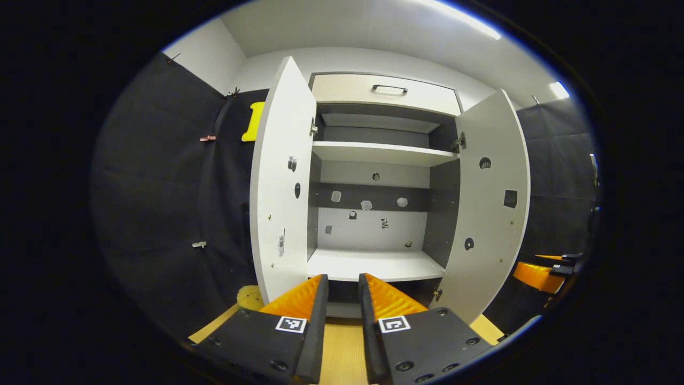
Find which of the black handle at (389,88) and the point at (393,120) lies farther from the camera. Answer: Probably the point at (393,120).
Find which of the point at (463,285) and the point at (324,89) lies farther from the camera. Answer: Probably the point at (324,89).
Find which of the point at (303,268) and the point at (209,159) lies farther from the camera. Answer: Probably the point at (209,159).
